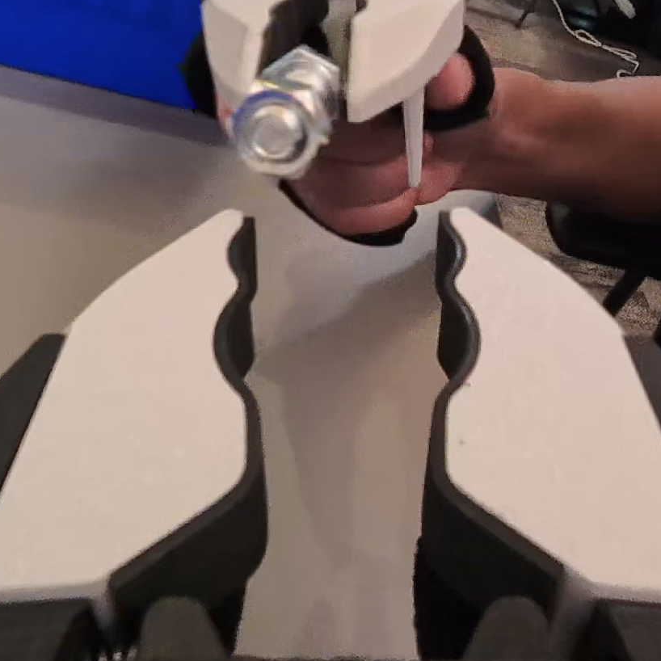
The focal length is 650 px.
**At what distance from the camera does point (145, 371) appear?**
About 8.8 cm.

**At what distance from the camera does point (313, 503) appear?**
About 24.4 cm.

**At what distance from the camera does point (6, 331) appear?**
About 25.9 cm.

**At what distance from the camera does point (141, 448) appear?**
About 7.8 cm.

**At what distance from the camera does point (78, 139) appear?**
About 34.5 cm.

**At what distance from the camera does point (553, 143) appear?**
About 36.8 cm.

